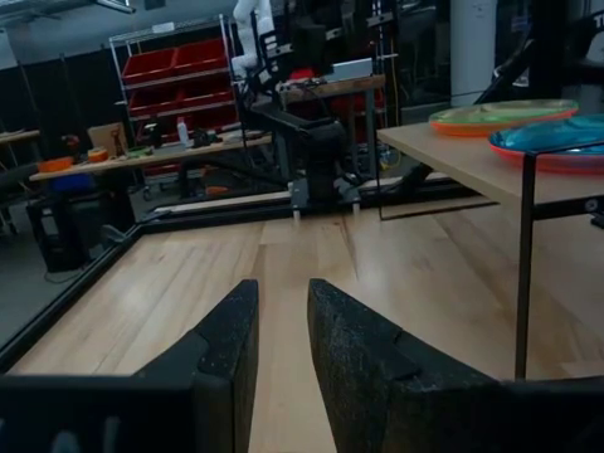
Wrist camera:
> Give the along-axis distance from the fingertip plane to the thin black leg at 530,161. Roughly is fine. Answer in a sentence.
Along the gripper's pointing direction, the thin black leg at 530,161 lies ahead of the fingertips by 16 centimetres.
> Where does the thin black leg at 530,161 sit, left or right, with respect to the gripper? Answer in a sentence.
Horizontally, the thin black leg at 530,161 is offset from the gripper to the right.
